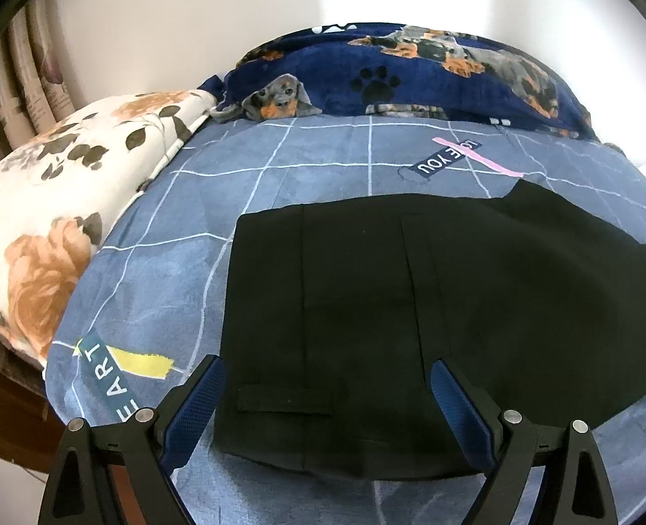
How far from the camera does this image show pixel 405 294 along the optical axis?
150 mm

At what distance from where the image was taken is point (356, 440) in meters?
0.110

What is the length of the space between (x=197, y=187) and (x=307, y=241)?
0.216 metres

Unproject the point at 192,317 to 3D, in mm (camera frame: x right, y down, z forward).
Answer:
(-98, 40, 187)

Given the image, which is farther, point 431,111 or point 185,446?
point 431,111

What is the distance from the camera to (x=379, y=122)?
378mm

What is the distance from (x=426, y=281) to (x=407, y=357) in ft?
0.153

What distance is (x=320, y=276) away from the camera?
157 mm

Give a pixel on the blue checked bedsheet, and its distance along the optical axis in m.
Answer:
(309, 158), 0.320 m

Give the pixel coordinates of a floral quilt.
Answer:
(46, 203)

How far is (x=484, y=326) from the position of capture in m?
0.137

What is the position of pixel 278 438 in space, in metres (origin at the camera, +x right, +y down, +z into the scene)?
(-0.022, 0.085, 0.111)

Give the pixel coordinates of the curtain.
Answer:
(20, 83)

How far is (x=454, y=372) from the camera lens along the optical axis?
9.0 centimetres

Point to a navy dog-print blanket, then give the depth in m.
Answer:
(415, 74), 0.348 m

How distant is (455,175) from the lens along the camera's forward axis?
0.274 m

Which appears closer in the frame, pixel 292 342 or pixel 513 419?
pixel 513 419

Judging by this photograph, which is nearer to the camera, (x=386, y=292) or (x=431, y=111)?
(x=386, y=292)

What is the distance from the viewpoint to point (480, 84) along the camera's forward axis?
13.19 inches

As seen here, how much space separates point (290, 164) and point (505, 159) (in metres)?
0.287

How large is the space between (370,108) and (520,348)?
40.5cm
